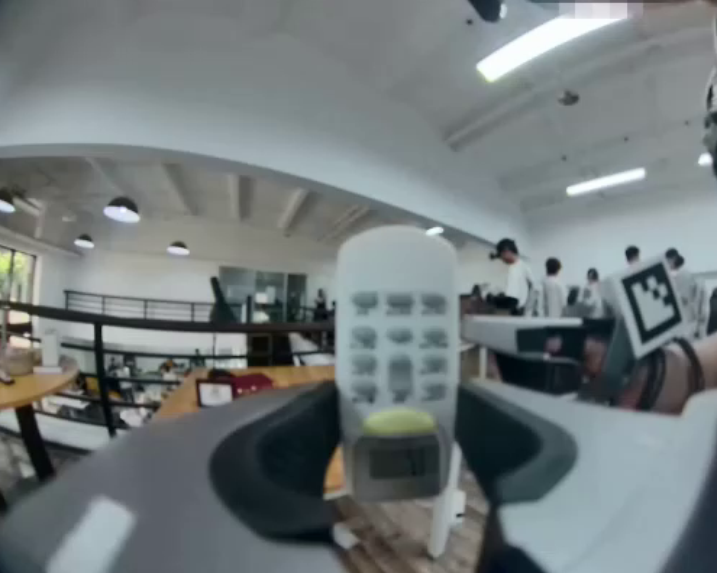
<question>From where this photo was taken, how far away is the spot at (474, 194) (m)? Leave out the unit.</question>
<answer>2.78</answer>
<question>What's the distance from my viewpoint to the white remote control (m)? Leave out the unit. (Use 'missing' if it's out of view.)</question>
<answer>0.09</answer>
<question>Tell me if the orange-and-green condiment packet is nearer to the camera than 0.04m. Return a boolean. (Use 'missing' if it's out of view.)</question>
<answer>missing</answer>
